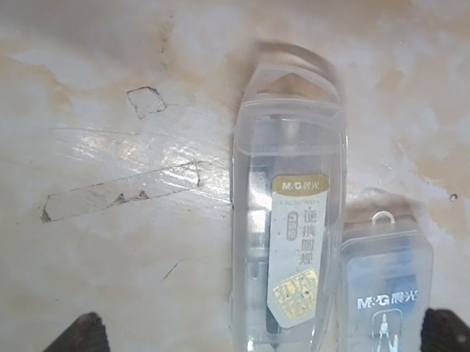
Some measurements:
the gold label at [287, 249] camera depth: 162 millimetres
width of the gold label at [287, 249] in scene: 22 millimetres
